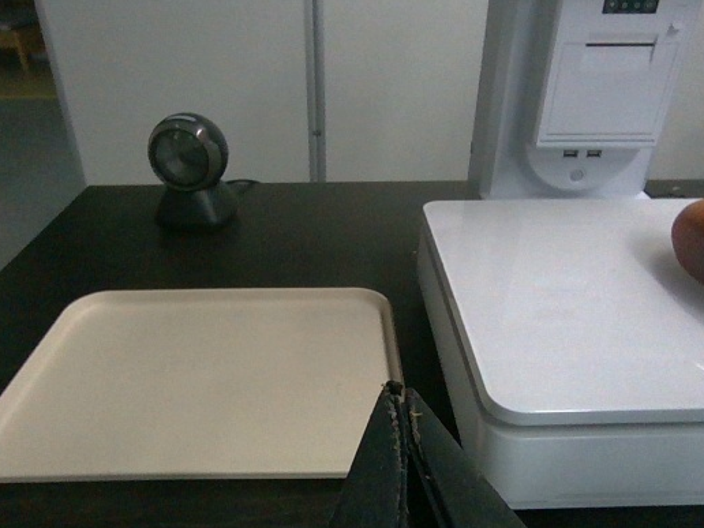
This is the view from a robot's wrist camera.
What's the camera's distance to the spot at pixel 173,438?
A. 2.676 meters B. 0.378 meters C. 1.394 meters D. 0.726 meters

B

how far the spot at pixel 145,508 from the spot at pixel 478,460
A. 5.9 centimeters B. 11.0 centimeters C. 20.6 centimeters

C

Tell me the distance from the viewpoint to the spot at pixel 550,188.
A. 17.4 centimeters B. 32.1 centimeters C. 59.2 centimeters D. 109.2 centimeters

C

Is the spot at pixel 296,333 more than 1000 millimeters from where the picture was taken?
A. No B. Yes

A

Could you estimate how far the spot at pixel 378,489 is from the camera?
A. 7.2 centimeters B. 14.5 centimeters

A

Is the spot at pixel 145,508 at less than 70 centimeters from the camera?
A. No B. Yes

B

